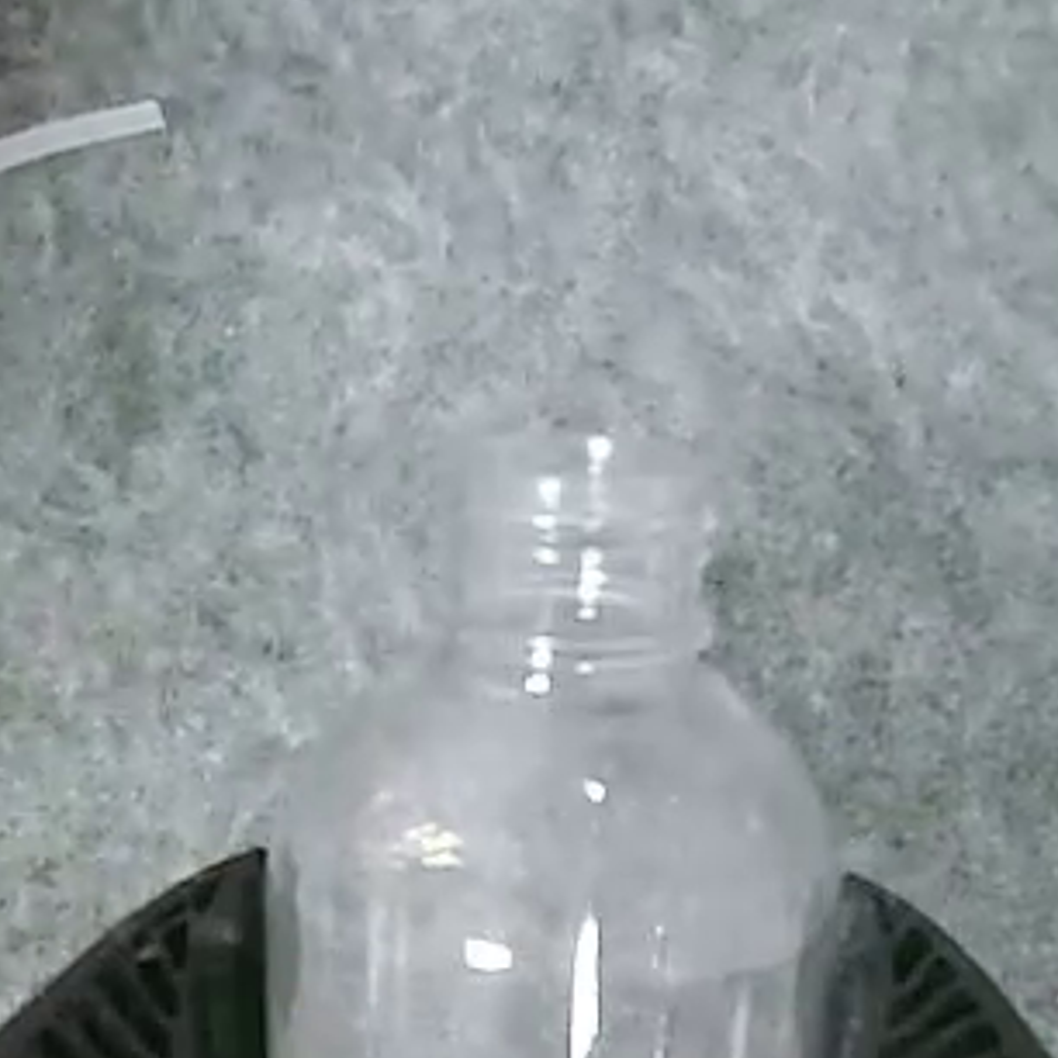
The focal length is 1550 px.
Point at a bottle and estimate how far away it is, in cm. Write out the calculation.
Position in the image: (551, 873)
Edges: (270, 961), (799, 970)
Apparent size = sqrt((799 - 270)**2 + (970 - 961)**2) = 529 px
Actual size ~ 4.3 cm
Distance = focal length * actual size / apparent size = 1550 * 4.3 / 529 = 12.6 cm
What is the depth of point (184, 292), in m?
0.177
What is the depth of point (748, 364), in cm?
17.6
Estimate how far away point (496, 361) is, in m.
0.176
